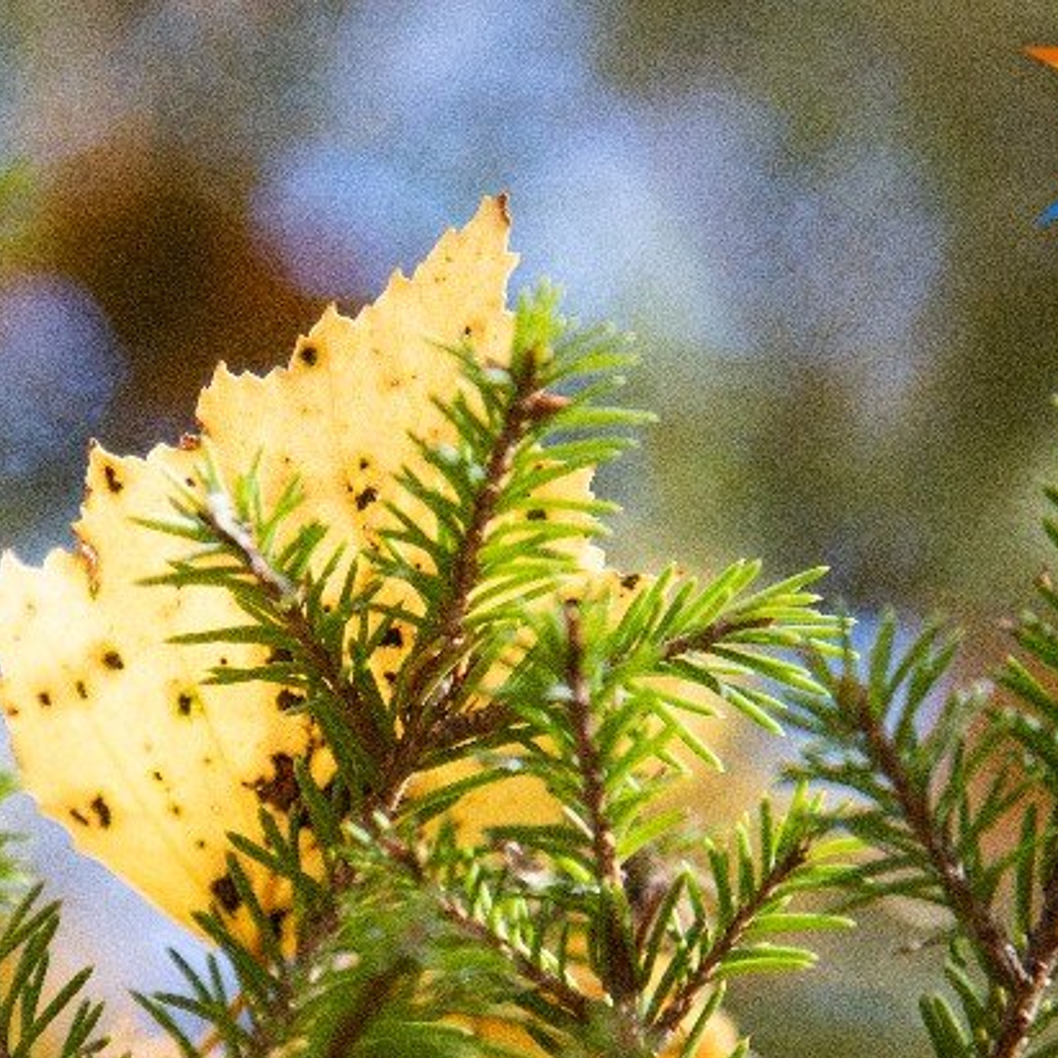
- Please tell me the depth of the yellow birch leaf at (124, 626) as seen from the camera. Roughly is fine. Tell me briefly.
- Looks like 191 mm.
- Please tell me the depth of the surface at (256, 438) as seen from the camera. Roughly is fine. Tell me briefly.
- Looks like 186 mm.
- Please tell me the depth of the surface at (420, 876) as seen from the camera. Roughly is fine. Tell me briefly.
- Looks like 176 mm.
